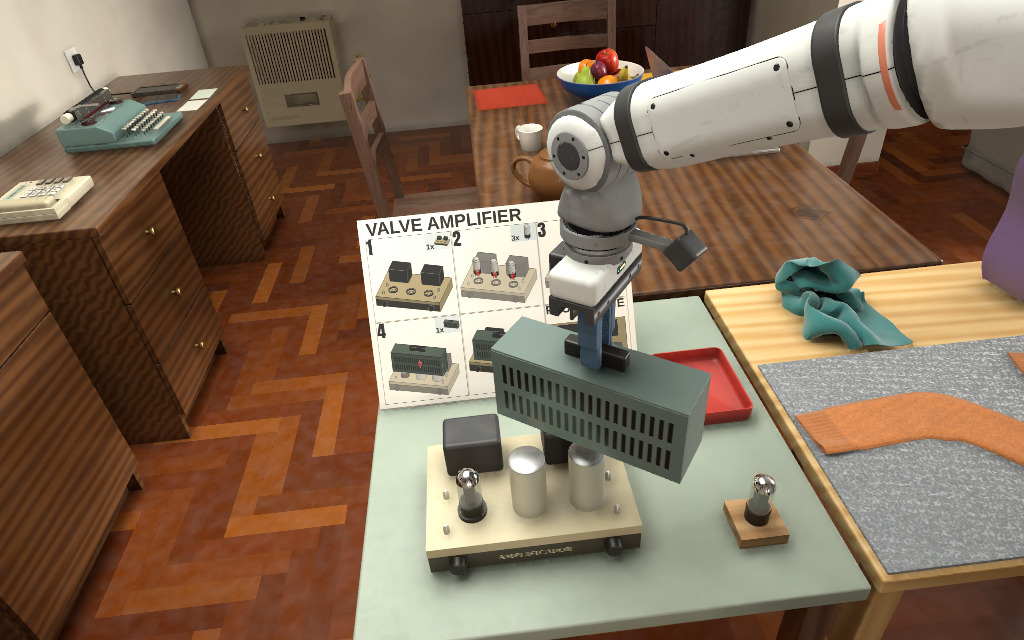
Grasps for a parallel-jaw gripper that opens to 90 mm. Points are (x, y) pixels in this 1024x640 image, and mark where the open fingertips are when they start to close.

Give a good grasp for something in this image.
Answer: [[741, 497], [779, 492]]

